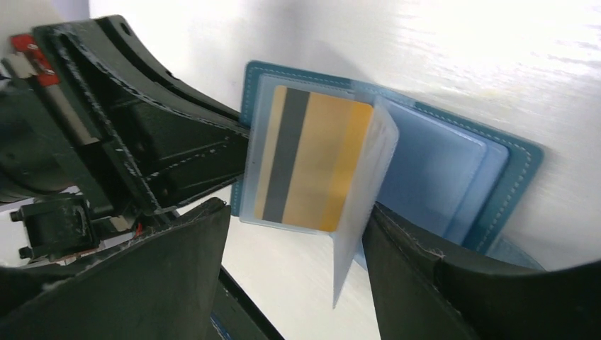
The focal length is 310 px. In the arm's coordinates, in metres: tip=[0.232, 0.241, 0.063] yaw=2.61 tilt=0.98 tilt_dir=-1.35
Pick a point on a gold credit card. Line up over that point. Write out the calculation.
Gold credit card: pixel (305, 149)
Where the gripper would land: (309, 200)
Error right in the image ≈ -0.001 m
Error up in the image ≈ 0.027 m
Image right, in the arm's axes = (cos(yaw), sin(yaw)) = (cos(2.61), sin(2.61)) = (-0.862, 0.507)
Image up, in the arm's axes = (-sin(yaw), cos(yaw)) = (-0.507, -0.862)
Move = error right × image right + error up × image up = -0.001 × (-0.862, 0.507) + 0.027 × (-0.507, -0.862) = (-0.013, -0.024) m
New position = tip + move = (0.232, 0.241) + (-0.013, -0.024) = (0.219, 0.217) m
Length of the move = √((-0.013)² + (-0.024)²) = 0.027 m
Lined up to begin with (within 0.02 m)? 0.027 ≥ 0.02, so no
